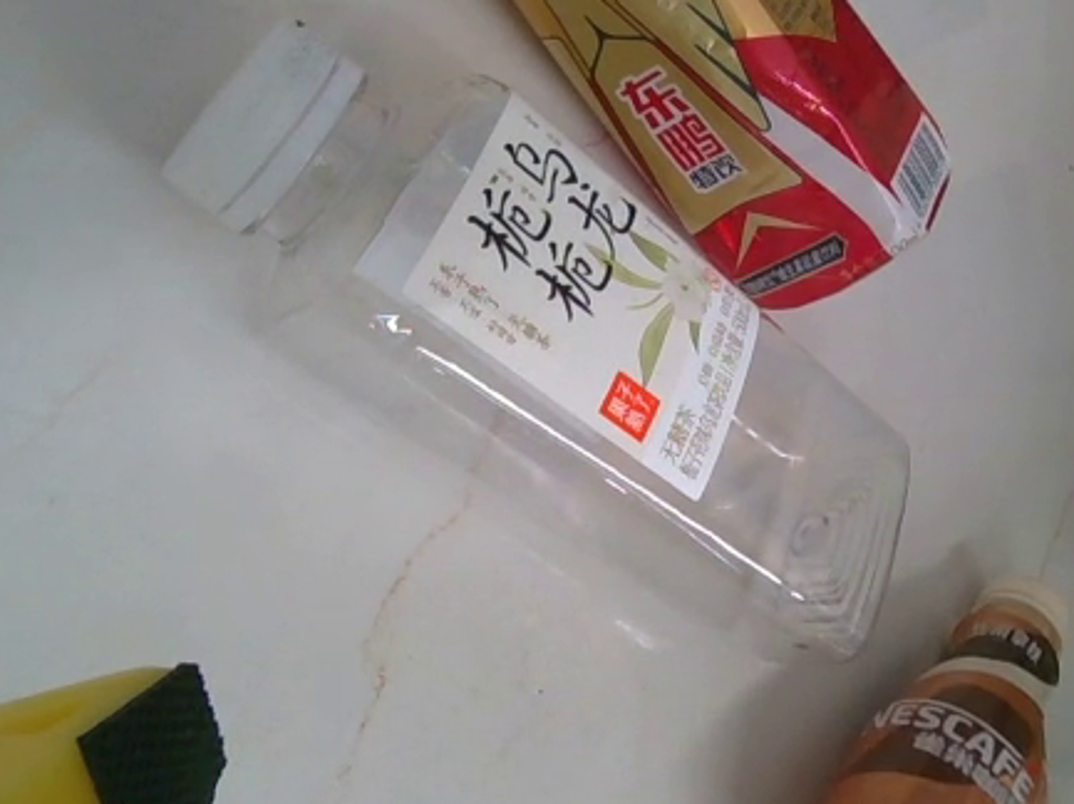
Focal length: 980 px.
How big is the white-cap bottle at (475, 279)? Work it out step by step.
Physical size: about 19.1 cm
Edges: (229, 84), (880, 600)
Size in the image = sqrt((880 - 229)^2 + (600 - 84)^2) = 831 px
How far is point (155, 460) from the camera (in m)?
0.189
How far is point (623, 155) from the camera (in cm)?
28.2
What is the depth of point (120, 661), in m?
0.180
